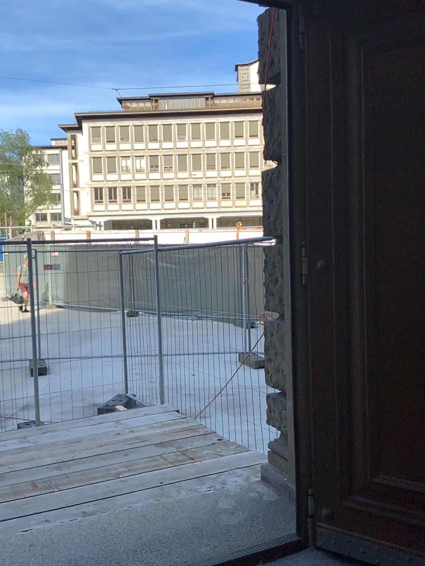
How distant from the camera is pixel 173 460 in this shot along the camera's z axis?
4.47m

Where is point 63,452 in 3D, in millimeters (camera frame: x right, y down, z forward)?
(-1183, 1341, 4673)

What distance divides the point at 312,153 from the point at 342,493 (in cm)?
173

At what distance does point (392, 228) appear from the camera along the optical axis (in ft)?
9.11

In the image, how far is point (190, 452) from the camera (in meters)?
4.64

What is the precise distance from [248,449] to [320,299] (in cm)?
208

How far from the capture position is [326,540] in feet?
10.1

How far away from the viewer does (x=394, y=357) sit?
280cm

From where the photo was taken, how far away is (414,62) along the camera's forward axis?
2663 mm

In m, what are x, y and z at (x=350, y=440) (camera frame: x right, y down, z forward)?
(0.69, 0.79, 2.98)

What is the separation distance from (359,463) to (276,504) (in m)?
0.89

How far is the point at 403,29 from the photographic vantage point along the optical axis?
2688 millimetres

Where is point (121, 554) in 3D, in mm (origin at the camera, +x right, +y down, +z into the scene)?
(-466, 1388, 3027)

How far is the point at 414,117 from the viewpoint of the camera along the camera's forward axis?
268cm

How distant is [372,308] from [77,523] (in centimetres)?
209

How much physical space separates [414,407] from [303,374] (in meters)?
0.58

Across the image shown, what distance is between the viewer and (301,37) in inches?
119
